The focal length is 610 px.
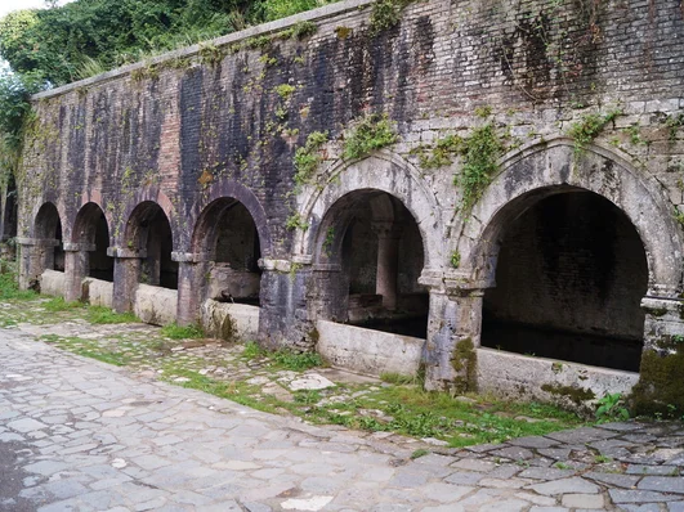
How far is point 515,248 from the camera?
11917 mm

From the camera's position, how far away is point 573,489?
13.3ft

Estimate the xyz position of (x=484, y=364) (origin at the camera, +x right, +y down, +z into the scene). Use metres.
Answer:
(1.64, 1.25, 7.00)

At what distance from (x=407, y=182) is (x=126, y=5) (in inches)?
593

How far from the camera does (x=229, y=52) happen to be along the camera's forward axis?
10.5 metres

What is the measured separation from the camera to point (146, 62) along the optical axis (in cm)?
1217

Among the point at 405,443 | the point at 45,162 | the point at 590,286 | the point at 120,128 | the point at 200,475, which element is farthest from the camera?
the point at 45,162

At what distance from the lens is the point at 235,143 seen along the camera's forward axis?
10260 millimetres

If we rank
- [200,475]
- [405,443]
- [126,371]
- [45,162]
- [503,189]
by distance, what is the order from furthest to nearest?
[45,162], [126,371], [503,189], [405,443], [200,475]

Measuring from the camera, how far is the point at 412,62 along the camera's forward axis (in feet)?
25.5

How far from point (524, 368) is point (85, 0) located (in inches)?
804

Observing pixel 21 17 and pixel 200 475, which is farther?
pixel 21 17

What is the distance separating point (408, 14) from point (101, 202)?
27.9ft

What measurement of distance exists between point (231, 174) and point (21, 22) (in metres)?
16.6

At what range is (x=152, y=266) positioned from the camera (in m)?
14.3

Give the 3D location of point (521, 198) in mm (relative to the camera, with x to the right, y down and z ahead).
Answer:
(2006, -642, 6817)

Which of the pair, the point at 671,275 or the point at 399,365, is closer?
the point at 671,275

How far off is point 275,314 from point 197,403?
112 inches

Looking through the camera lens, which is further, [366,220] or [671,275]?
[366,220]

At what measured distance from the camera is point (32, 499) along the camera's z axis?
4230 millimetres

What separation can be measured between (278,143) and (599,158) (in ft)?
16.4

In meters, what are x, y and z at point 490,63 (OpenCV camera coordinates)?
(1.72, -2.23, 7.06)

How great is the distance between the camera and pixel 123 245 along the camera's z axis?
12.8 meters
